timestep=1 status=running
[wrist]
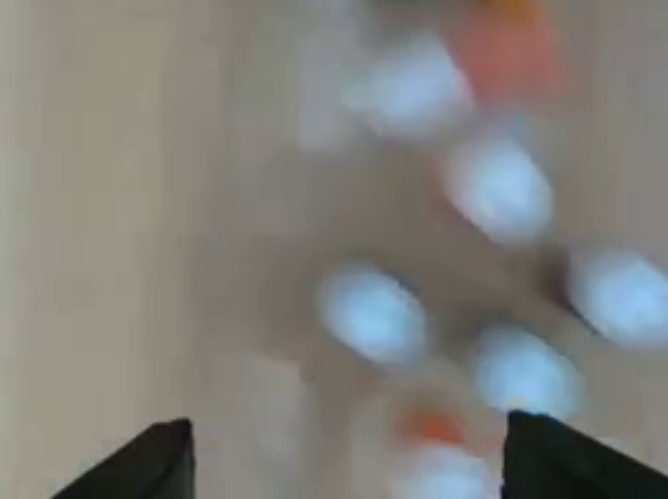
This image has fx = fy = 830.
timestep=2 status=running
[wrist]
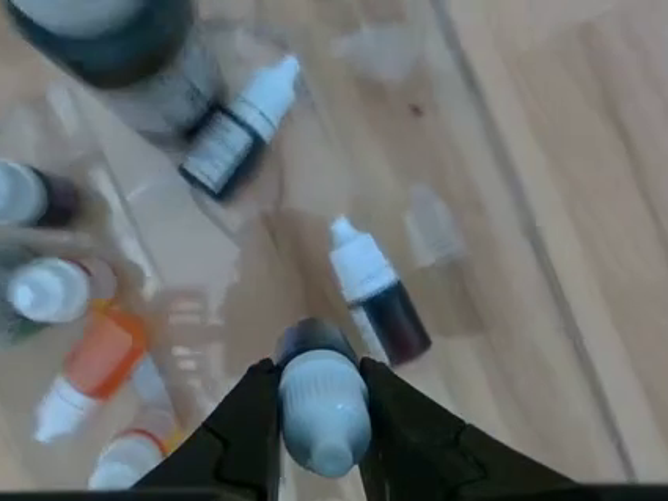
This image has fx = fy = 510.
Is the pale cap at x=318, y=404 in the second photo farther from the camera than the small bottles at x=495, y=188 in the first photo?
No
